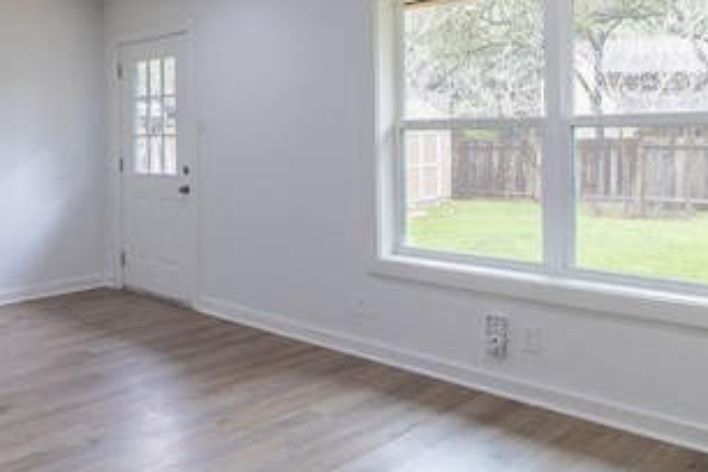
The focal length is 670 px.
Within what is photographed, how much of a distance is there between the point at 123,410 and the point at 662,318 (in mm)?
2396

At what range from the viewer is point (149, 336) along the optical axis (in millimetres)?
4334

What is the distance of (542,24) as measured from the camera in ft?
11.3

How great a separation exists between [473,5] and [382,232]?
1340 mm

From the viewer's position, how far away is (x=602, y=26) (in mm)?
3330

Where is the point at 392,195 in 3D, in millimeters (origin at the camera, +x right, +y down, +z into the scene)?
(195, -249, 4039)

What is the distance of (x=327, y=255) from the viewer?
4241mm

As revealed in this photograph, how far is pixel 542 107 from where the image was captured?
350cm

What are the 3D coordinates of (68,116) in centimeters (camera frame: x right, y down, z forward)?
(-240, -99, 526)

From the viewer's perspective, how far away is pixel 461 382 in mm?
3774

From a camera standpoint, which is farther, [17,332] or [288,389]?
[17,332]

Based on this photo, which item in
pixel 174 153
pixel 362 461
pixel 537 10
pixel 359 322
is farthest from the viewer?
pixel 174 153

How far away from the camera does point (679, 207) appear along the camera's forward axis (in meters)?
3.28

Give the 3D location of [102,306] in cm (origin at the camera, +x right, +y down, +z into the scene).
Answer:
(-195, 55, 503)

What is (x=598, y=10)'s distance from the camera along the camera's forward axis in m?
3.33

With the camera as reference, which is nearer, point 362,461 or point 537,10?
point 362,461

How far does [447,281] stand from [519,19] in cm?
140

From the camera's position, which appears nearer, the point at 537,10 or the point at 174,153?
the point at 537,10

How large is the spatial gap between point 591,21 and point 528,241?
1104mm

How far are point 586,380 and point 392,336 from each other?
3.34 ft

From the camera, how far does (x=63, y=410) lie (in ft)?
10.2

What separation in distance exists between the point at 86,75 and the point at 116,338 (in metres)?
2.43

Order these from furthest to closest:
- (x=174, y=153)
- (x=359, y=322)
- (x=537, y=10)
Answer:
(x=174, y=153)
(x=359, y=322)
(x=537, y=10)
